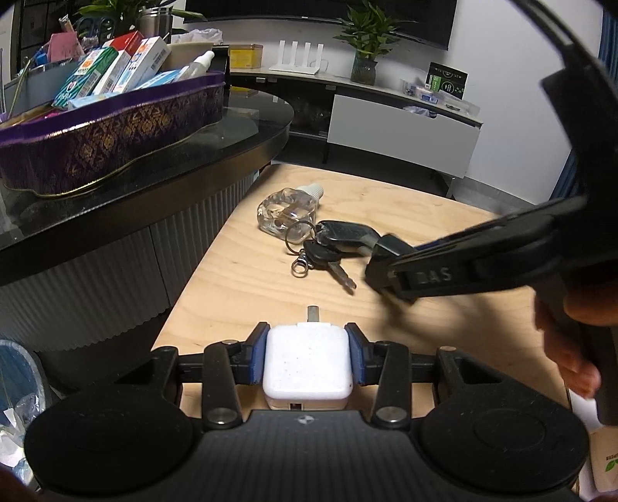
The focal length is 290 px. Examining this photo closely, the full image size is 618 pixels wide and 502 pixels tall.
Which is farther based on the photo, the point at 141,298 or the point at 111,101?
the point at 141,298

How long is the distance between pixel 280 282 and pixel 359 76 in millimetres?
1210

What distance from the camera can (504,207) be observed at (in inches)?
55.39

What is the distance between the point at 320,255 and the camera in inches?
8.48

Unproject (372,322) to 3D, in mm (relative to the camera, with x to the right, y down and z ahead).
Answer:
(43, 39, 186)

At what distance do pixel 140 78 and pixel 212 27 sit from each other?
1397 millimetres

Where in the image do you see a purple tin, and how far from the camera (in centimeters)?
(107,135), 15.5 centimeters

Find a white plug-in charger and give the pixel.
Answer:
(307, 367)

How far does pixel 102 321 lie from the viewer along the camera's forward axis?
10.52 inches

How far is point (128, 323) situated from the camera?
299 millimetres

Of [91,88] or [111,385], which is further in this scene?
[91,88]

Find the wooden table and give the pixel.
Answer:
(406, 201)

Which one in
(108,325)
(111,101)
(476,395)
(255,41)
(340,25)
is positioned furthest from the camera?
(255,41)

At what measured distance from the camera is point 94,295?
0.800ft

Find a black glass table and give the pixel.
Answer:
(255, 127)

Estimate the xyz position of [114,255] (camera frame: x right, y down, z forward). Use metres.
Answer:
(-0.190, -0.008, 0.238)

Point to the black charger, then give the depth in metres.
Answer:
[390, 245], 0.192 metres

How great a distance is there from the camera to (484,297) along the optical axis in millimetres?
219

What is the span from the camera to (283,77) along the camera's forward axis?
3.316 feet

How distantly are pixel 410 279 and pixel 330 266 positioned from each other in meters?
0.084

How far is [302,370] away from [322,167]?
1310 mm

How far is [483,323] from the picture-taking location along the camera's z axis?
0.195 meters
